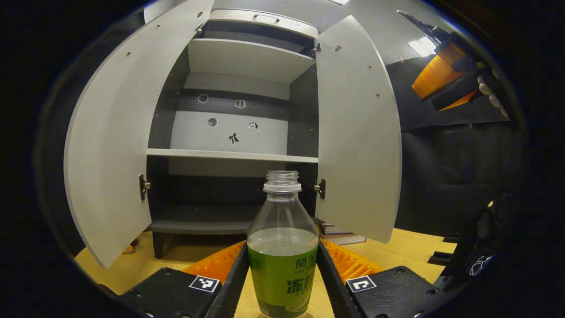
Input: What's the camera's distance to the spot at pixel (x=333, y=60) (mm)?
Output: 403 mm.
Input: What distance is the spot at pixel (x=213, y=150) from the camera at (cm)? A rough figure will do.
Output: 57 cm.
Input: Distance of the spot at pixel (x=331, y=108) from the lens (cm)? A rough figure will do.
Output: 42 cm.
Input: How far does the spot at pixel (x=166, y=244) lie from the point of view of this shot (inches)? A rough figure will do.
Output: 14 in.
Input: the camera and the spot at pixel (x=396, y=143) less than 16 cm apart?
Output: No.
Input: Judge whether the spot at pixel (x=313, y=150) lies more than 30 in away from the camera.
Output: No.
